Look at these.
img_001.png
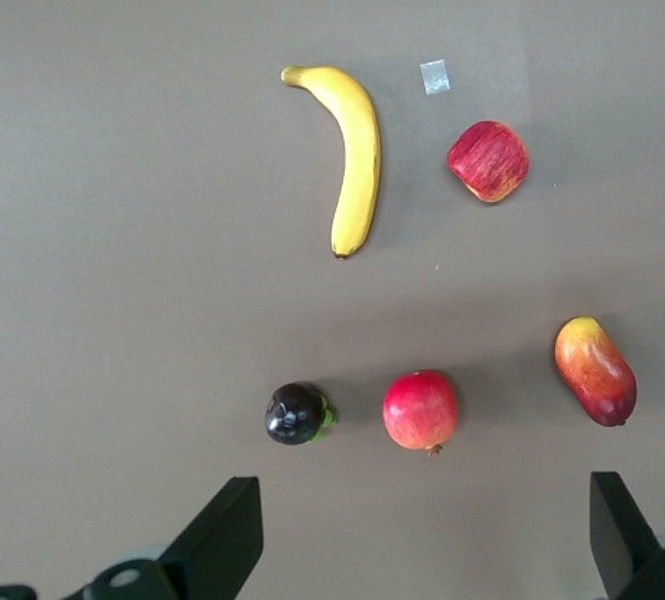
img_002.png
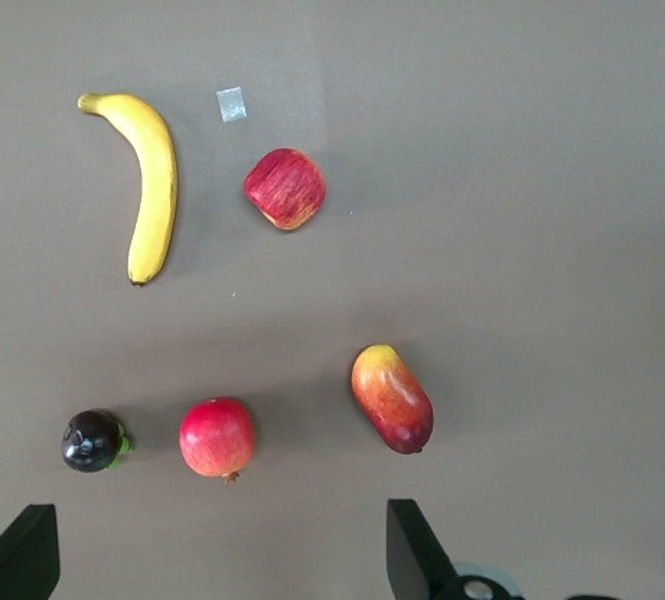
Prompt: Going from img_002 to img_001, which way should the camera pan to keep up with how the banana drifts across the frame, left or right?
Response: Right

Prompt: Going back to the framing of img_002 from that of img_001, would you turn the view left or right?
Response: Right

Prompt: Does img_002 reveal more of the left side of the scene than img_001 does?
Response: No

